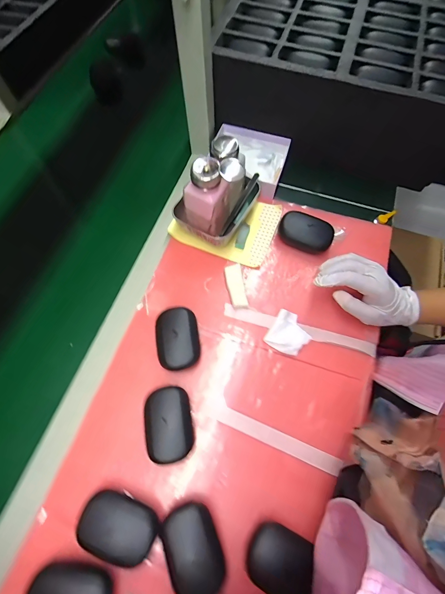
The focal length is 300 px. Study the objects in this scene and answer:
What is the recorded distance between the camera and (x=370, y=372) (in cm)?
41.0

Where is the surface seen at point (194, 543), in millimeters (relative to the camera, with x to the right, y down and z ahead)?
(-29, 257, 315)

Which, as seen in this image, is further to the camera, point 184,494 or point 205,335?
point 205,335

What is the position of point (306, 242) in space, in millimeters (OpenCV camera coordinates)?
(131, -85, 464)

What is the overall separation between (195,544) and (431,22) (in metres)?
0.819

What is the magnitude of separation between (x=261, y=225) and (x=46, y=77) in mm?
555

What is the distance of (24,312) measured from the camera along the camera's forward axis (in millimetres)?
784

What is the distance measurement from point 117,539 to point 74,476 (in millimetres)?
98

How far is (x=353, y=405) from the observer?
398 millimetres

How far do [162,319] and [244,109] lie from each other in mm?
391

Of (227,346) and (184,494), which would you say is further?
(227,346)

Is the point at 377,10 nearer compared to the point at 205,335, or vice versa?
the point at 205,335

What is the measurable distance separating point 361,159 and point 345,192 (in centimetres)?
6.1

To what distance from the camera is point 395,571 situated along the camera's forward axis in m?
0.163

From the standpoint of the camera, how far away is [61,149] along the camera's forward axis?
0.707 metres

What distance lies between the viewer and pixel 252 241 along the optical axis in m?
0.482

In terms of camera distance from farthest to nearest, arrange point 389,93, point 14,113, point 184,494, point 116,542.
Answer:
point 14,113 → point 389,93 → point 184,494 → point 116,542

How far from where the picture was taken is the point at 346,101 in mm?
446

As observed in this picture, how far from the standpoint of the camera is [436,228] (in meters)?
1.078

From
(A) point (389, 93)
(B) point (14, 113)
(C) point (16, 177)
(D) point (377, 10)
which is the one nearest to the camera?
(A) point (389, 93)

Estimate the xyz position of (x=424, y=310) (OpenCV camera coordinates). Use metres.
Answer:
(0.281, 0.018, 0.415)

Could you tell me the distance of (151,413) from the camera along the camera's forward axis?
36.0 centimetres

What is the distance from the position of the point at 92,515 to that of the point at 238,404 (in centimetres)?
19.9
